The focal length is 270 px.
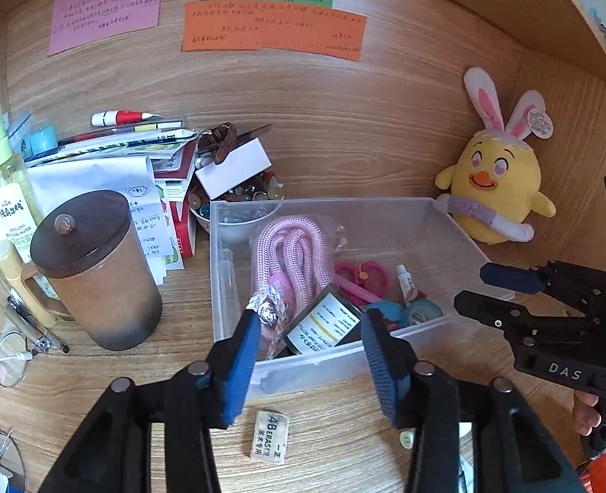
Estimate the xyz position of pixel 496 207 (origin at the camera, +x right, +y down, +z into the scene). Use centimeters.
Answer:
(26.9, -5.5, 30.8)

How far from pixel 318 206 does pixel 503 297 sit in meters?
0.200

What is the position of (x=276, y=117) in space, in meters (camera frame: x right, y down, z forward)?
(-0.033, -0.156, 0.306)

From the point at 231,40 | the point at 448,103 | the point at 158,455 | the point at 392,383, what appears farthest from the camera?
the point at 448,103

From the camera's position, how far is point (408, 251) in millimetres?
338

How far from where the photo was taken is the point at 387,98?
31.9 cm

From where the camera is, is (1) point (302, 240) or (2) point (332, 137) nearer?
(1) point (302, 240)

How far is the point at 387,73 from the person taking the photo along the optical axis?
293 millimetres

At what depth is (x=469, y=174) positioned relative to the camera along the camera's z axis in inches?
13.66

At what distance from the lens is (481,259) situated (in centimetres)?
23.5

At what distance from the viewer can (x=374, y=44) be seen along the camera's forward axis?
262mm

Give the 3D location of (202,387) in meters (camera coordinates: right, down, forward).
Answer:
(-0.031, 0.042, 0.070)

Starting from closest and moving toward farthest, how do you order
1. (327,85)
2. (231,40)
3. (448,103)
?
(231,40), (327,85), (448,103)

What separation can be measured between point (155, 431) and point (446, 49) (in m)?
0.543

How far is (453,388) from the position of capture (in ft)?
0.201

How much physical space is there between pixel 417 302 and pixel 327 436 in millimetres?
139

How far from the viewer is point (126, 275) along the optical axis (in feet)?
0.537

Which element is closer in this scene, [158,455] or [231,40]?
[158,455]

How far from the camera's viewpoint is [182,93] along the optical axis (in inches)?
9.92

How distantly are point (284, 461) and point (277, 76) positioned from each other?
36.6 centimetres

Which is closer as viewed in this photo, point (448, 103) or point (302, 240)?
point (302, 240)

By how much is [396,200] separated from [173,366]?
0.280 m

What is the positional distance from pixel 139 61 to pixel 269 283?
28.0cm
